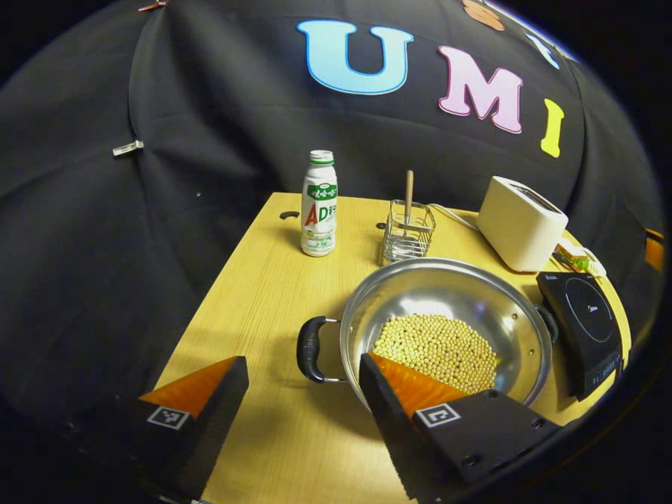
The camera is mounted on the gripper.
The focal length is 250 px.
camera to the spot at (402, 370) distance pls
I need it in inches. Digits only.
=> 4.6
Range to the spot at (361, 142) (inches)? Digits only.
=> 25.2
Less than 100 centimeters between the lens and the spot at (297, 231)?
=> yes
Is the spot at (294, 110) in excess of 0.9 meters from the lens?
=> no
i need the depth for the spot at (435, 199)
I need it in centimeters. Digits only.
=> 76.4
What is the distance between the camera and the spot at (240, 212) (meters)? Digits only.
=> 0.718
